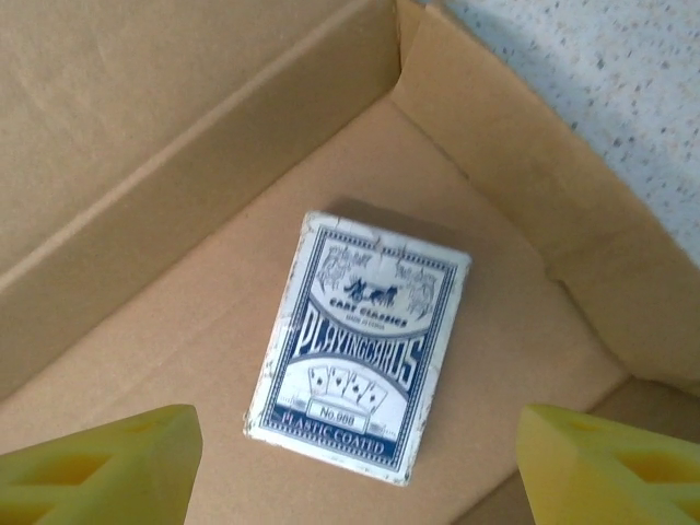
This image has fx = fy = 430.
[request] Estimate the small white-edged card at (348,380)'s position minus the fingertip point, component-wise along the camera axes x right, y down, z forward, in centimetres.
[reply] (-0.3, 0.8, 6.8)
